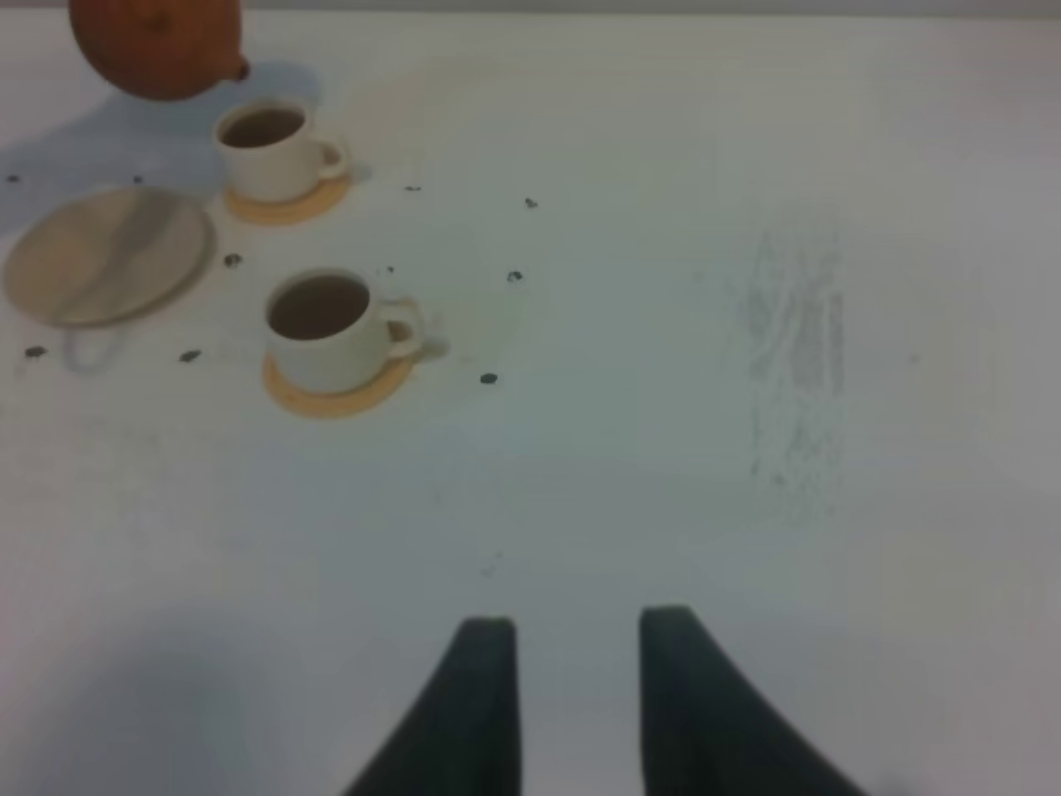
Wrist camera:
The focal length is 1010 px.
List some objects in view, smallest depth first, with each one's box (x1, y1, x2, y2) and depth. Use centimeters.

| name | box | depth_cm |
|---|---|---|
| white coffee cup | [265, 269, 426, 395] | 47.5 |
| round cork coaster | [262, 325, 414, 420] | 47.6 |
| orange-brown pot | [70, 0, 249, 100] | 50.0 |
| white coffee cup | [214, 100, 351, 204] | 54.7 |
| round beige plate | [5, 187, 214, 327] | 55.6 |
| round cork coaster | [224, 177, 351, 226] | 58.2 |

